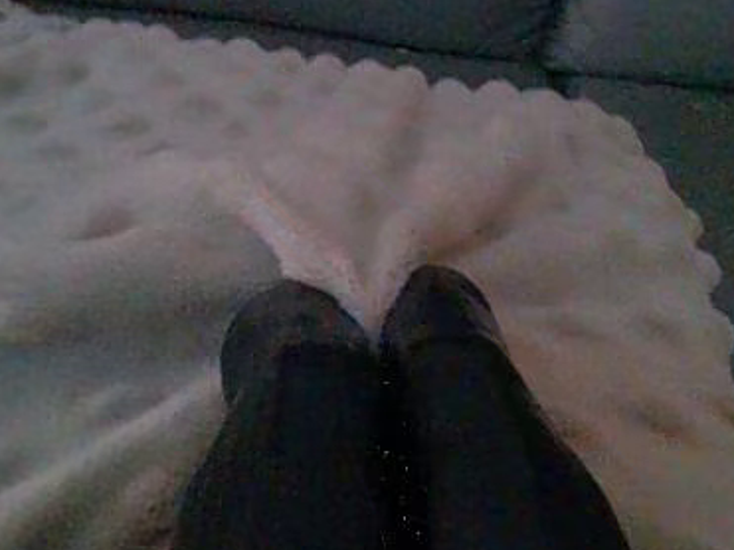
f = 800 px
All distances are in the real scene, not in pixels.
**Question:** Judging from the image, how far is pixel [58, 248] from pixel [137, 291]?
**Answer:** 1.3 cm

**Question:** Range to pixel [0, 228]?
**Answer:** 11.0 cm

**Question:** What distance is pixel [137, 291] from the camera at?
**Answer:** 10.2 cm

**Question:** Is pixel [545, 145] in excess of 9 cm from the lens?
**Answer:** Yes

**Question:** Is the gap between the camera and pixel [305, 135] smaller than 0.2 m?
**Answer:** Yes

